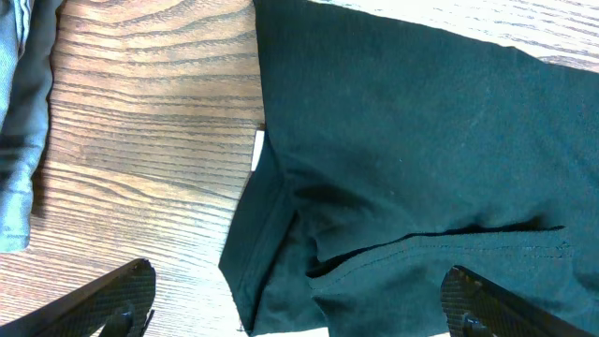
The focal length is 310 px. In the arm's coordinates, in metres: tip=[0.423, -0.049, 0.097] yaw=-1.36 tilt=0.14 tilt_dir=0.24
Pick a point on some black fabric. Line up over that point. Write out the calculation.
Black fabric: at (433, 130)
Spot straight below the gripper: (300, 177)
Error right in the image: about 0.075 m
Error up in the image: about 0.030 m
Image right, in the arm's axes = (cos(yaw), sin(yaw)) = (cos(-1.36), sin(-1.36)) = (0.209, -0.978)
Image up, in the arm's axes = (-sin(yaw), cos(yaw)) = (0.978, 0.209)
Move = error right * image right + error up * image up = 0.075 * (0.209, -0.978) + 0.030 * (0.978, 0.209) = (0.045, -0.067) m
New position = tip + move = (0.423, -0.049) + (0.045, -0.067) = (0.468, -0.116) m
Length of the move = sqrt(0.045^2 + (-0.067)^2) = 0.081 m
Lined up to begin with (within 0.02 m)? 0.081 >= 0.02, so no
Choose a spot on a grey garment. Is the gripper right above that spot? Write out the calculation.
Grey garment: at (30, 71)
Spot straight below the gripper: (300, 177)
Error right in the image: about -0.148 m
Error up in the image: about 0.059 m
Image right, in the arm's axes = (cos(yaw), sin(yaw)) = (cos(-1.36), sin(-1.36)) = (0.209, -0.978)
Image up, in the arm's axes = (-sin(yaw), cos(yaw)) = (0.978, 0.209)
Move = error right * image right + error up * image up = -0.148 * (0.209, -0.978) + 0.059 * (0.978, 0.209) = (0.027, 0.157) m
New position = tip + move = (0.423, -0.049) + (0.027, 0.157) = (0.450, 0.108) m
Length of the move = sqrt(0.027^2 + 0.157^2) = 0.159 m
Lined up (within 0.02 m)? 0.159 >= 0.02, so no
